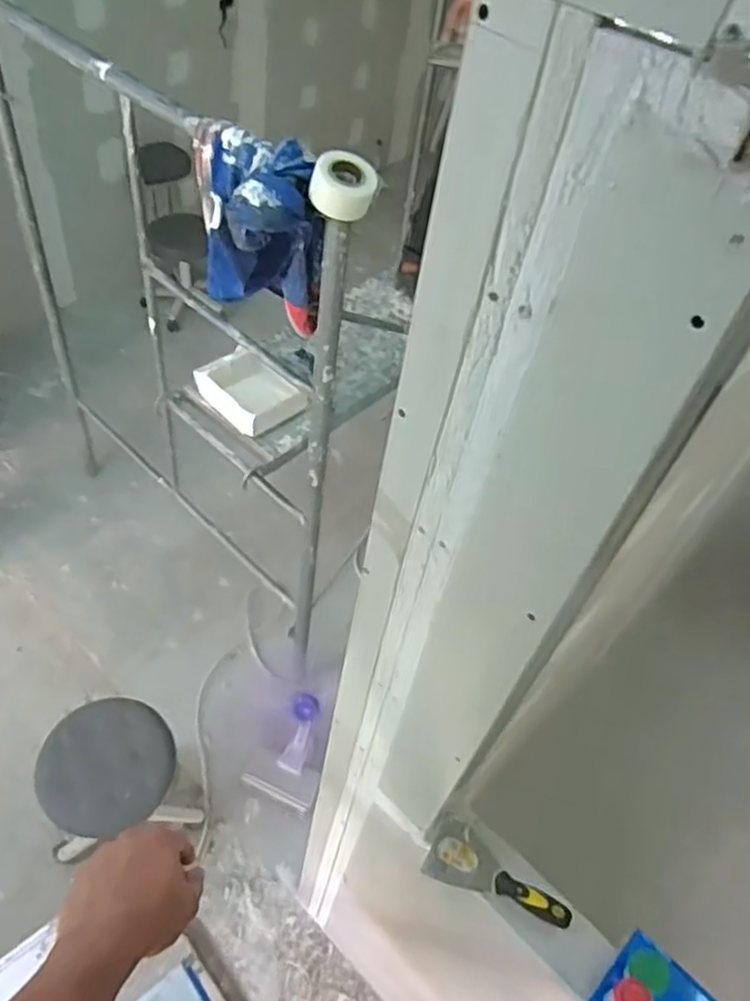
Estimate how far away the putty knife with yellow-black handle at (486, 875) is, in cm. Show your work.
Endpoints: (426, 854), (573, 913)
Real span ≈ 22.9 cm
Span in pixels = √((573 - 426)² + (913 - 854)²) = 158 px
Focal length ≈ 740 px
Distance from the camera = focal length · real span / span in pixels = 740 · 22.9 / 158 = 107.3 cm
